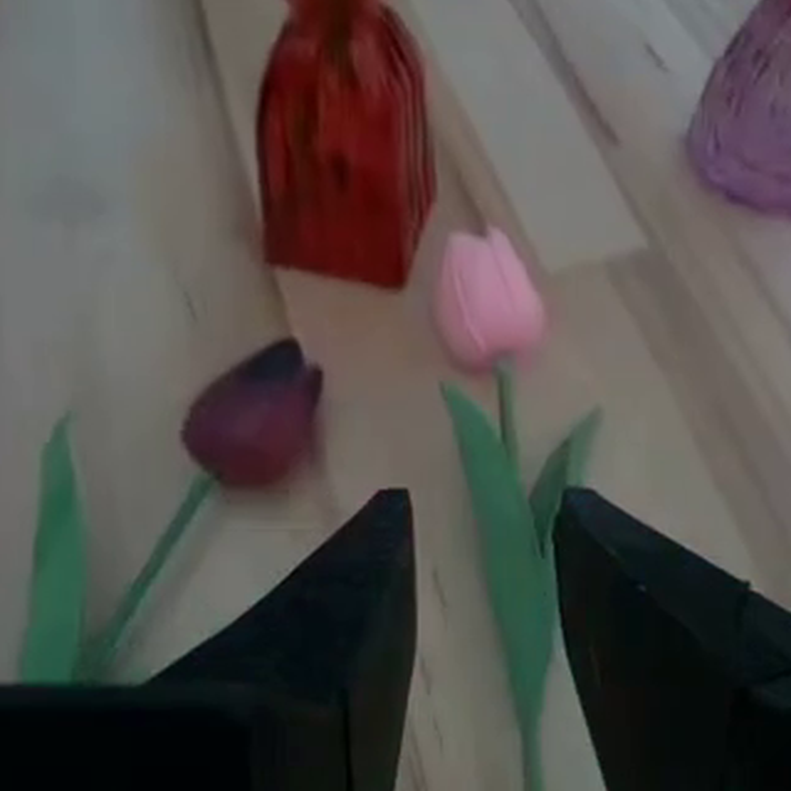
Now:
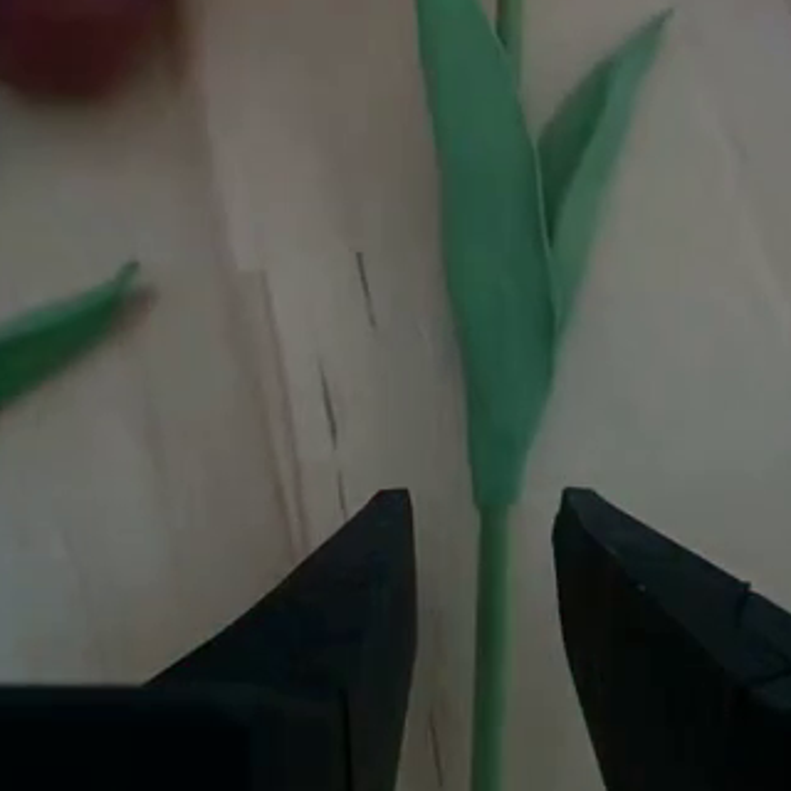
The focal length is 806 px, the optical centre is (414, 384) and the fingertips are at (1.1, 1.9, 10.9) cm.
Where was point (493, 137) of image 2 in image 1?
[503, 493]
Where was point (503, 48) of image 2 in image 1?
[505, 447]
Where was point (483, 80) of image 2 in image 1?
[495, 467]
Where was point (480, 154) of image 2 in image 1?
[497, 501]
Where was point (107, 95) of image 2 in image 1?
[281, 483]
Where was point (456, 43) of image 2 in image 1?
[479, 446]
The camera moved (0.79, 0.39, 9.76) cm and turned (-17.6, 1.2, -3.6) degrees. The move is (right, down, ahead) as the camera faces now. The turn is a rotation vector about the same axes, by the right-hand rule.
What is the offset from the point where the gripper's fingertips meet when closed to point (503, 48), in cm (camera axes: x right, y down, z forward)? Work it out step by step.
In image 1: (505, 447)
Lens distortion: small
Without the rotation = (505, 447) rotated by (17.6, -1.2, 3.6) degrees = (493, 202)
Shift in y = 202 - 48 = 154 px
Pixels from centre = 202 - 384 = -182 px
Depth = (focal length * move down - pixels from centre * move ahead) / shift = (806 * 0.39 - (-182) * 9.76) / 154 = (314.34 - (-1776.32)) / 154 = 2090.66 / 154 = 13.6 cm
Right of the camera = (x - centre x) * depth / focal length = (503 - 414) * 13.6 / 806 = 1.5 cm
Down from the camera = (y - centre y) * depth / focal length = (48 - 384) * 13.6 / 806 = -5.7 cm
From the fingertips = (right, down, depth) - fingertips = (1.5, -5.7, 13.6) - (1.1, 1.9, 10.9) = (0.4, -7.6, 2.7) cm
Between the fingers? no
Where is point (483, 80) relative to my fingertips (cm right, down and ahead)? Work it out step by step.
In image 1: (495, 467)
Lens distortion: small
Without the rotation = (495, 467) rotated by (17.6, -1.2, 3.6) degrees = (481, 222)
Shift in y = 222 - 80 = 142 px
Pixels from centre = 222 - 384 = -162 px
Depth = (focal length * move down - pixels from centre * move ahead) / shift = (806 * 0.39 - (-162) * 9.76) / 142 = (314.34 - (-1581.12)) / 142 = 1895.46 / 142 = 13.3 cm
Right of the camera = (x - centre x) * depth / focal length = (483 - 414) * 13.3 / 806 = 1.1 cm
Down from the camera = (y - centre y) * depth / focal length = (80 - 384) * 13.3 / 806 = -5.0 cm
From the fingertips = (right, down, depth) - fingertips = (1.1, -5.0, 13.3) - (1.1, 1.9, 10.9) = (0.0, -6.9, 2.4) cm
Between the fingers? no
